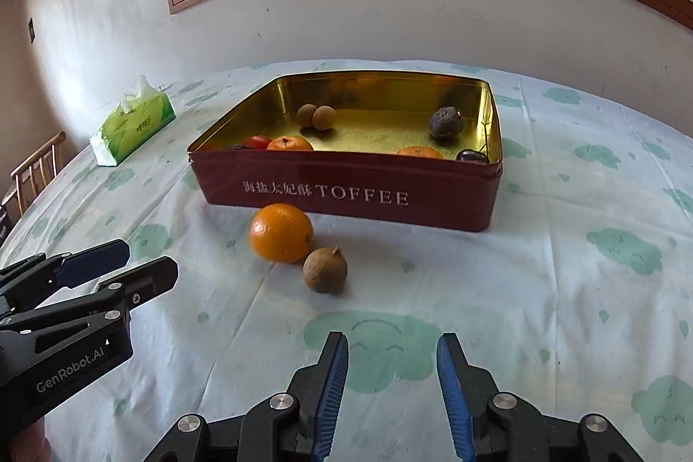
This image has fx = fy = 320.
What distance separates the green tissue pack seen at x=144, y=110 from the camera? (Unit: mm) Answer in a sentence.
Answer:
Relative to the camera, the green tissue pack seen at x=144, y=110 sits at a depth of 322 mm.
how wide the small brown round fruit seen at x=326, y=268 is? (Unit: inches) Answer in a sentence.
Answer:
The small brown round fruit seen at x=326, y=268 is approximately 0.9 in in width.
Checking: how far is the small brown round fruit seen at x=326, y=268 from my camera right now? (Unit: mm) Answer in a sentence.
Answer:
The small brown round fruit seen at x=326, y=268 appears at a camera distance of 161 mm.
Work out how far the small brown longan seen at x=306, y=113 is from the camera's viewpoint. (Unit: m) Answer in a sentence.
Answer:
Looking through the camera, the small brown longan seen at x=306, y=113 is about 0.297 m away.
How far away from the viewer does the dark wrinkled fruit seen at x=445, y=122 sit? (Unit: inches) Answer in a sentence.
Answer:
Seen from the camera, the dark wrinkled fruit seen at x=445, y=122 lies at a depth of 10.5 in.
